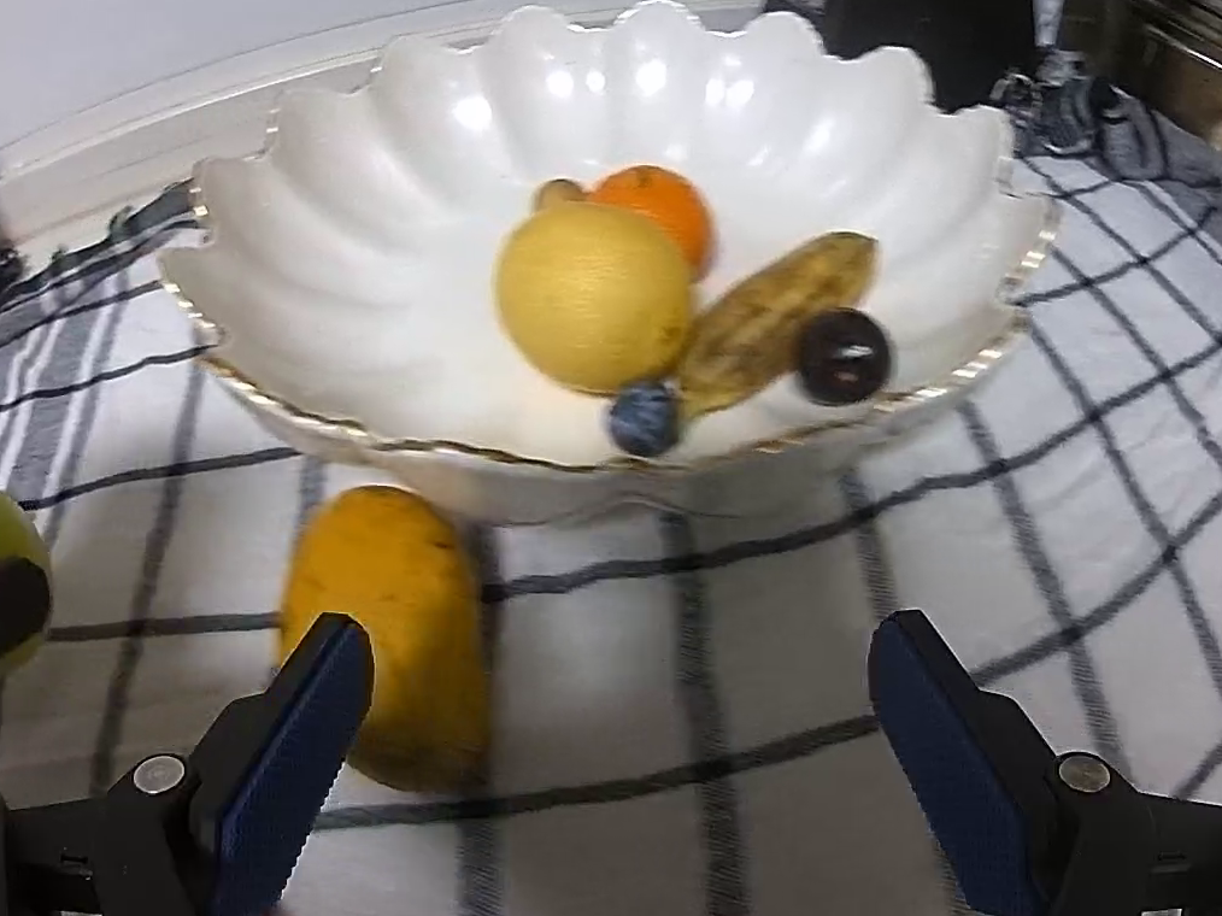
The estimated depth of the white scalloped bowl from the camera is 0.259 meters.
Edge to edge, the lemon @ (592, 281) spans 0.054 meters.
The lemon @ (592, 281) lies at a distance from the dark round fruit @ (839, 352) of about 0.071 meters.
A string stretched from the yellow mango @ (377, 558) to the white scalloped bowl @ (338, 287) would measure 0.137 meters.
